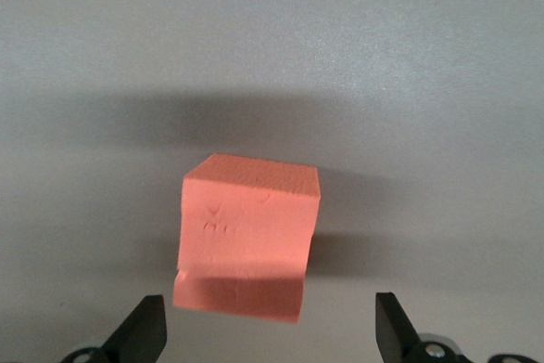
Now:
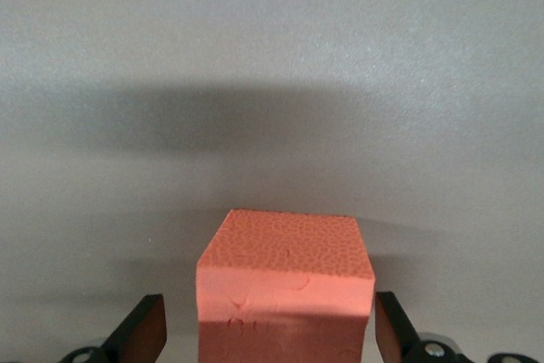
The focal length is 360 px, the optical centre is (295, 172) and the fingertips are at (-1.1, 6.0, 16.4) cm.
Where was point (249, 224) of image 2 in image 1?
[228, 162]
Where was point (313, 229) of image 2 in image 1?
[280, 169]
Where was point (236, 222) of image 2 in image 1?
[218, 160]
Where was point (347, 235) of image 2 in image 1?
[308, 175]
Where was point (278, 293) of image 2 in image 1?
[245, 204]
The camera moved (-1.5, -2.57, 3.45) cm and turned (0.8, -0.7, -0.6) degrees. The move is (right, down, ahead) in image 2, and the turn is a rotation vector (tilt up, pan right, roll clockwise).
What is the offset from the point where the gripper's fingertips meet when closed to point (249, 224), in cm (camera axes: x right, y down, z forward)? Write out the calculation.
Match in image 1: (228, 162)
Lens distortion: small
Corrected for the turn = (228, 162) rotated by (-0.8, 0.7, 0.6) degrees = (233, 166)
Shift in y = 166 - 224 = -58 px
Pixels from centre = 166 - 172 = -6 px
Depth = (focal length * move down - pixels from centre * move ahead) / shift = (360 * (-2.57) - (-6) * 3.45) / (-58) = (-925.2 - (-20.7)) / (-58) = -904.5 / (-58) = 15.6 cm
Right of the camera = (x - centre x) * depth / focal length = (249 - 295) * 15.6 / 360 = -2.0 cm
Down from the camera = (y - centre y) * depth / focal length = (224 - 172) * 15.6 / 360 = 2.3 cm
Offset = (right, down, depth) - fingertips = (-2.0, 2.3, 15.6) - (-1.1, 6.0, 16.4) = (-0.9, -3.7, -0.8) cm
Between the fingers? no
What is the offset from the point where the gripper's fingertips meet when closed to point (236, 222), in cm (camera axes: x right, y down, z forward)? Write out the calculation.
Match in image 1: (218, 160)
Lens distortion: small
Corrected for the turn = (218, 160) rotated by (-0.8, 0.7, 0.6) degrees = (223, 164)
Shift in y = 164 - 222 = -58 px
Pixels from centre = 164 - 172 = -8 px
Depth = (focal length * move down - pixels from centre * move ahead) / shift = (360 * (-2.57) - (-8) * 3.45) / (-58) = (-925.2 - (-27.6)) / (-58) = -897.6 / (-58) = 15.5 cm
Right of the camera = (x - centre x) * depth / focal length = (236 - 295) * 15.5 / 360 = -2.5 cm
Down from the camera = (y - centre y) * depth / focal length = (222 - 172) * 15.5 / 360 = 2.2 cm
Offset = (right, down, depth) - fingertips = (-2.5, 2.2, 15.5) - (-1.1, 6.0, 16.4) = (-1.4, -3.8, -0.9) cm
Between the fingers? no
